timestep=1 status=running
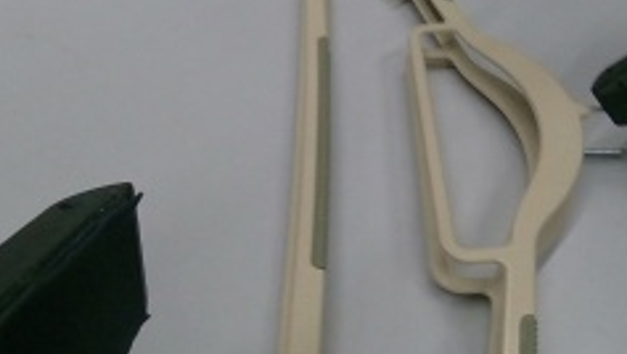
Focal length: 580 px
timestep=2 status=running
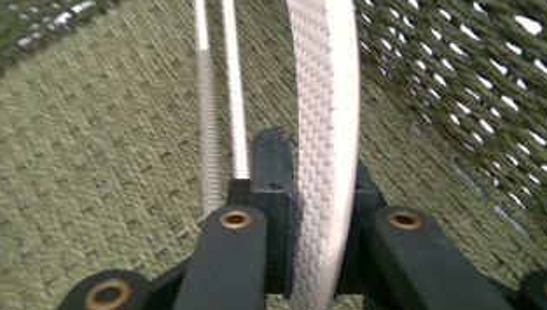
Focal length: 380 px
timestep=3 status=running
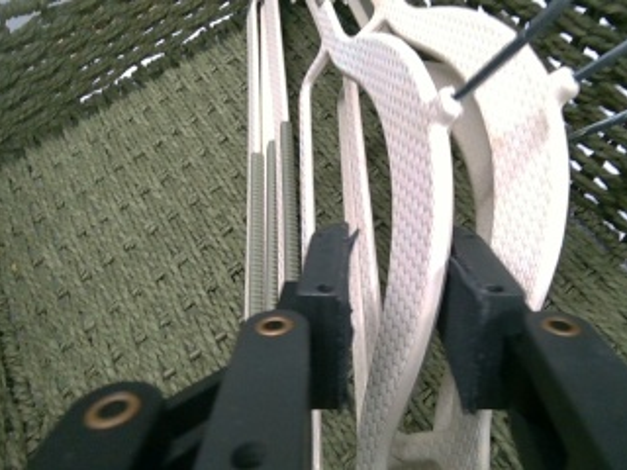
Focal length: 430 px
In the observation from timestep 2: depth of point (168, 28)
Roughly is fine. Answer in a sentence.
The range from the camera to point (168, 28) is 251 millimetres.

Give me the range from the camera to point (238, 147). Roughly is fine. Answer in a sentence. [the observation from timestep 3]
The camera is separated from point (238, 147) by 242 millimetres.

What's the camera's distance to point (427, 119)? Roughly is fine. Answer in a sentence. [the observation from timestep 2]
The camera's distance to point (427, 119) comes out to 201 millimetres.

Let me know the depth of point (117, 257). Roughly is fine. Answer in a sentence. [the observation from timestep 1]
Relative to the camera, point (117, 257) sits at a depth of 85 millimetres.

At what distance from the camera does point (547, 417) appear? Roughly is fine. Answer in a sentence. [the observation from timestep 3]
The camera sees point (547, 417) at a depth of 61 millimetres.

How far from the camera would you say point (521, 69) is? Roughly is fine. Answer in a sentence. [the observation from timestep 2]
The estimated depth of point (521, 69) from the camera is 130 millimetres.

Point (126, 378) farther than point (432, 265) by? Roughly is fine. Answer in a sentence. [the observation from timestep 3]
The distance from the camera to point (126, 378) exceeds that to point (432, 265) by 114 millimetres.

